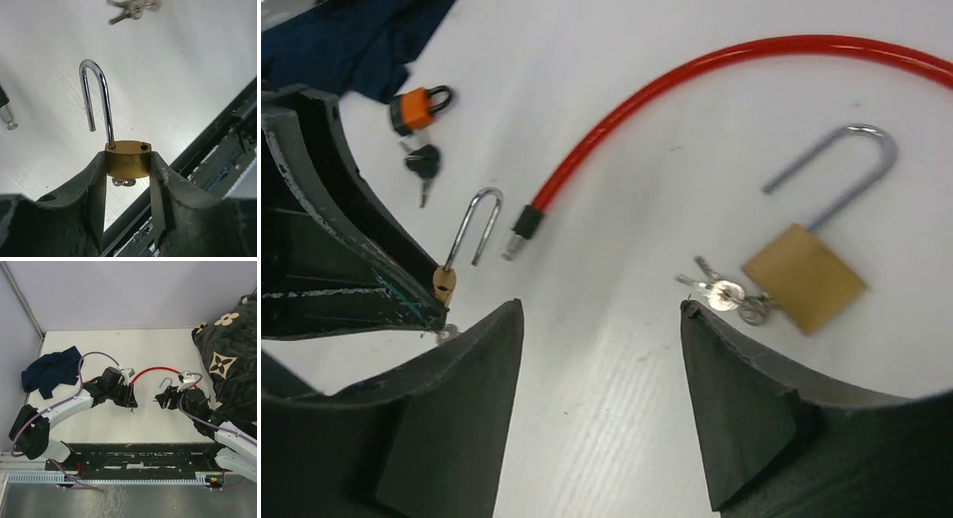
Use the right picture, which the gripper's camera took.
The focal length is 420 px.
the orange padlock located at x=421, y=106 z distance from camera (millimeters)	437
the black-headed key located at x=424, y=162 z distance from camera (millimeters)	419
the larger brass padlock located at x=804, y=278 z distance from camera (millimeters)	249
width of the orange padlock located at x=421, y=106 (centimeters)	4
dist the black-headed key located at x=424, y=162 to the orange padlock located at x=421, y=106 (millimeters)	67
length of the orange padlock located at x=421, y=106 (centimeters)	7
